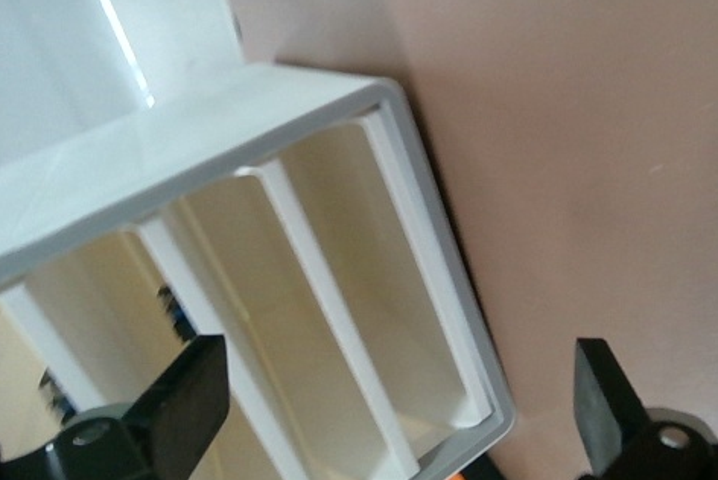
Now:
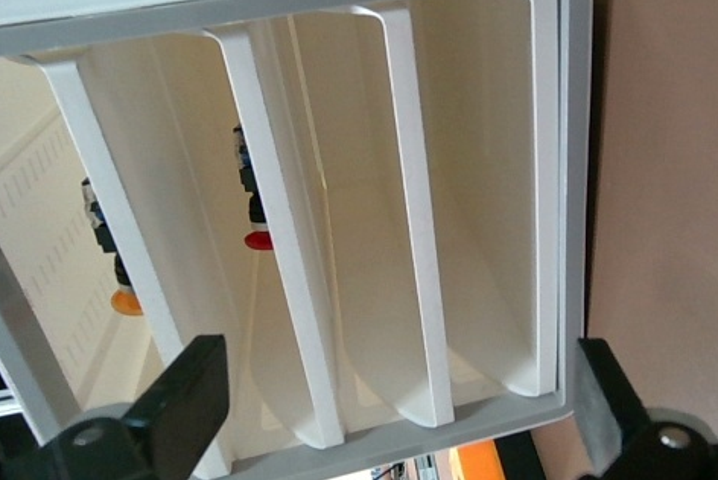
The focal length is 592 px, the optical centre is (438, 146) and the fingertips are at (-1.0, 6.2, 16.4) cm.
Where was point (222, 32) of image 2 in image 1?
[141, 221]
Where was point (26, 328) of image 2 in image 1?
out of view
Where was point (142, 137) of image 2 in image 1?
[85, 328]
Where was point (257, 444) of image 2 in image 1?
out of view
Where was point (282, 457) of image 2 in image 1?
out of view
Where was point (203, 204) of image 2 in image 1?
[144, 369]
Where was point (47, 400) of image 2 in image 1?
out of view
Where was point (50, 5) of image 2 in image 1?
out of view
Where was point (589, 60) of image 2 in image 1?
[423, 153]
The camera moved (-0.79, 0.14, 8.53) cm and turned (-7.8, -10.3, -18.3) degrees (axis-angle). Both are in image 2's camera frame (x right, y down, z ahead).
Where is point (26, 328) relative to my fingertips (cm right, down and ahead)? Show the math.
In image 1: out of view, so can't triangulate
Estimated depth ≈ 27.8 cm
Right of the camera ≈ -19.6 cm
Down from the camera ≈ 8.6 cm
Offset = (right, down, depth) − fingertips = (-19.6, 8.6, 27.8) − (-1.0, 6.2, 16.4) = (-18.6, 2.4, 11.4) cm
Between the fingers? no
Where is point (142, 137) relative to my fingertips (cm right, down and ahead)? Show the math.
In image 1: (85, 328)
Lens distortion: small
Corrected for the turn = (85, 328) rotated by (7.8, 10.3, 18.3) degrees = (198, 142)
Parallax in x = 198 − 142 = 56 px
Pixels from centre = 198 − 438 = -240 px
Depth = (focal length × move right − pixels from centre × move ahead) ÷ parallax = (592 × (-0.79) − (-240) × 8.53) ÷ 56 = (-467.68 − (-2047.2)) ÷ 56 = 1579.52 ÷ 56 = 28.2 cm
Right of the camera = (x − centre x) × depth ÷ focal length = (142 − 438) × 28.2 ÷ 592 = -14.1 cm
Down from the camera = (y − centre y) × depth ÷ focal length = (137 − 146) × 28.2 ÷ 592 = -0.4 cm
Offset = (right, down, depth) − fingertips = (-14.1, -0.4, 28.2) − (-1.0, 6.2, 16.4) = (-13.1, -6.6, 11.8) cm
Between the fingers? no
